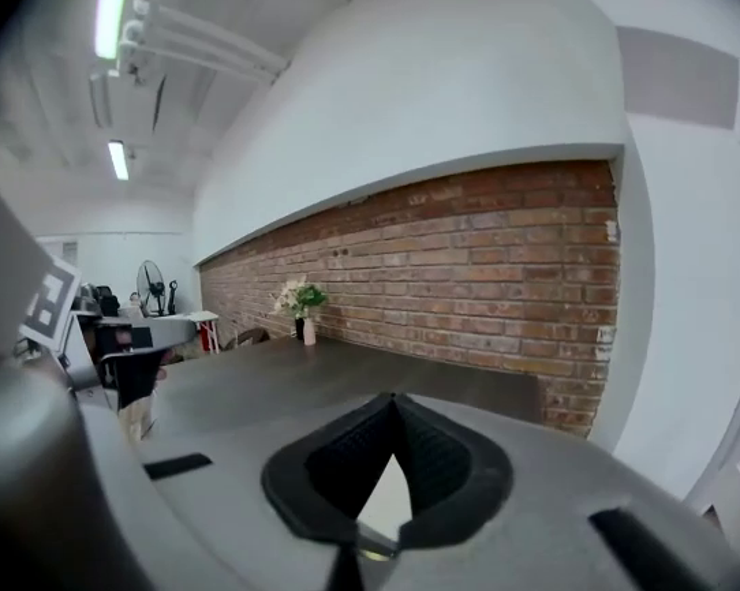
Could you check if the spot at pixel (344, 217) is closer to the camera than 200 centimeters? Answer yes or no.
Yes
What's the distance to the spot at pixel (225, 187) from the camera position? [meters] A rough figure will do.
About 1.88 meters
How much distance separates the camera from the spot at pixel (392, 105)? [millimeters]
About 600 millimeters
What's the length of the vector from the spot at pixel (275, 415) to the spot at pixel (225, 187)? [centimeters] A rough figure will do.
About 244 centimeters
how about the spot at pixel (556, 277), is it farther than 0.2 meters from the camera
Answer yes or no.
Yes
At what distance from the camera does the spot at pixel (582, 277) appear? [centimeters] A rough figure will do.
About 42 centimeters
